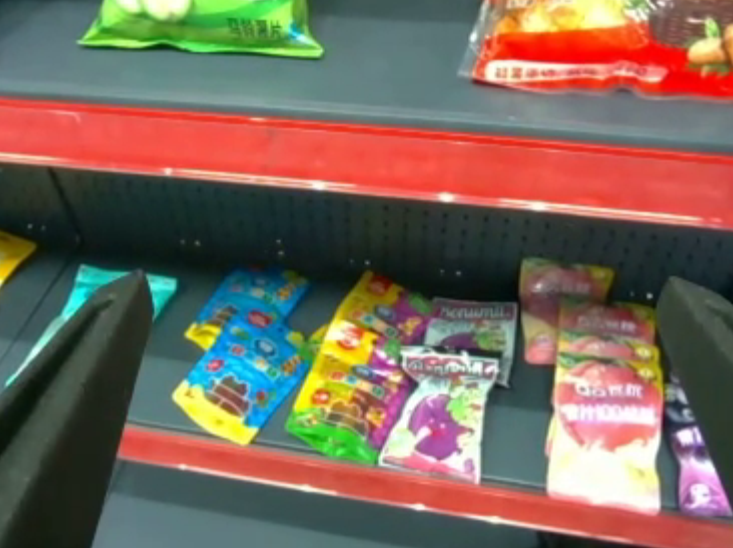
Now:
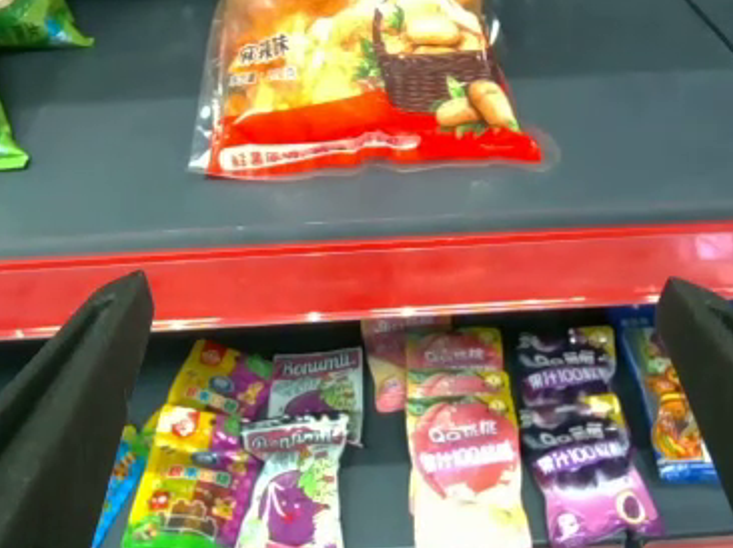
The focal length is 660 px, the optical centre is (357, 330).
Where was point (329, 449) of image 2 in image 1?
[480, 381]
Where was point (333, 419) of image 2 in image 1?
[485, 357]
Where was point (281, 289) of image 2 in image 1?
[530, 176]
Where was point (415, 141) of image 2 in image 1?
[661, 74]
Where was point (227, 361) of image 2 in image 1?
[390, 294]
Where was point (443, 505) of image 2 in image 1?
[579, 452]
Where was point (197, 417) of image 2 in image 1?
[361, 334]
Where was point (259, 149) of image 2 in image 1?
[521, 64]
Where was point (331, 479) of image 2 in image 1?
[478, 407]
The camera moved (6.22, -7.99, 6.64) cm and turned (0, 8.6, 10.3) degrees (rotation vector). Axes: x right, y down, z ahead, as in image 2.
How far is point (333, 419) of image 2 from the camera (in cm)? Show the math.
Match in image 1: (485, 357)
Lens distortion: small
With the camera's turn undone = (485, 357) rotated by (0, -8.6, -10.3) degrees = (388, 342)
Disparity in y = 342 - 419 = -77 px
Pixels from centre = 342 - 330 = 12 px
Depth = (focal length * move down - pixels from centre * move ahead) / disparity = (660 * (-7.99) - 12 * 6.64) / (-77) = (-5273.4 - 79.68) / (-77) = -5353.08 / (-77) = 69.5 cm
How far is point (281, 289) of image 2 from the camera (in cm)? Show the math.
Match in image 1: (530, 176)
Lens distortion: small
With the camera's turn undone = (530, 176) rotated by (0, -8.6, -10.3) degrees = (399, 161)
Disparity in y = 161 - 289 = -128 px
Pixels from centre = 161 - 330 = -169 px
Depth = (focal length * move down - pixels from centre * move ahead) / disparity = (660 * (-7.99) - (-169) * 6.64) / (-128) = (-5273.4 - (-1122.16)) / (-128) = -4151.24 / (-128) = 32.4 cm
